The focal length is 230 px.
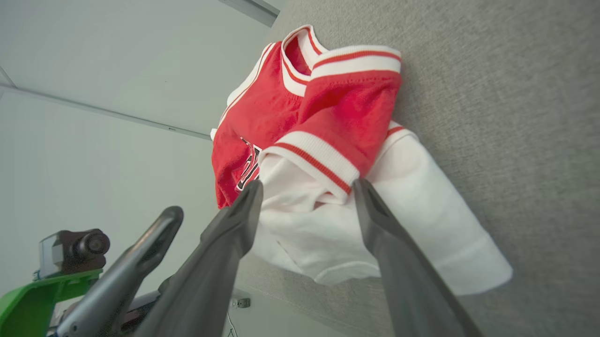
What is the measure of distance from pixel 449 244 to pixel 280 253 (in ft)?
0.26

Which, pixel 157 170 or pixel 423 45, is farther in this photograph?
pixel 157 170

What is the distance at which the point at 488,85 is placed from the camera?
0.10 meters

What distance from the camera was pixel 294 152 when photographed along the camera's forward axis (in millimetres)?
104

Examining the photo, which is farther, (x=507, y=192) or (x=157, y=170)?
(x=157, y=170)

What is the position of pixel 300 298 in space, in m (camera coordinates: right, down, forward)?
(0.000, 0.142, 0.247)

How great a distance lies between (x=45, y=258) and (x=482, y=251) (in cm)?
25.6

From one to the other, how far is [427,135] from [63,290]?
0.25m

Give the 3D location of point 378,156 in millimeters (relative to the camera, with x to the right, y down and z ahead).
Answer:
(38, -5, 113)

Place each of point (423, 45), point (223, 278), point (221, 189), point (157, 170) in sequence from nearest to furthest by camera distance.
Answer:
point (223, 278)
point (423, 45)
point (221, 189)
point (157, 170)

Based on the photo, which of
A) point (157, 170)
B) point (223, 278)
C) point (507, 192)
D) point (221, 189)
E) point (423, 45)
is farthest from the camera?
point (157, 170)

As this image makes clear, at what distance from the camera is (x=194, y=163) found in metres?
1.29

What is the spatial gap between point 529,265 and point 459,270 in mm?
26

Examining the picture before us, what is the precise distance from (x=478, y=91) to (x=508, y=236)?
64mm

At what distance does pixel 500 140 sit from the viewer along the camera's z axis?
9.5 cm

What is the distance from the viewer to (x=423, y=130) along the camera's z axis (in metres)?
0.12

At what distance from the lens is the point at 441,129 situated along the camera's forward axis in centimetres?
11.5

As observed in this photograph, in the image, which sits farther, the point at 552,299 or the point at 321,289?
the point at 321,289

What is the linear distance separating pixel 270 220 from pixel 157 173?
1298 millimetres

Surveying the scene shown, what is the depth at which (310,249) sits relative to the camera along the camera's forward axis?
0.382 feet

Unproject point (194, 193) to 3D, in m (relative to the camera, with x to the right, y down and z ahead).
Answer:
(-0.596, 0.147, 1.296)

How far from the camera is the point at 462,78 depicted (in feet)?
0.35

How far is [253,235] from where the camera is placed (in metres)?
0.09
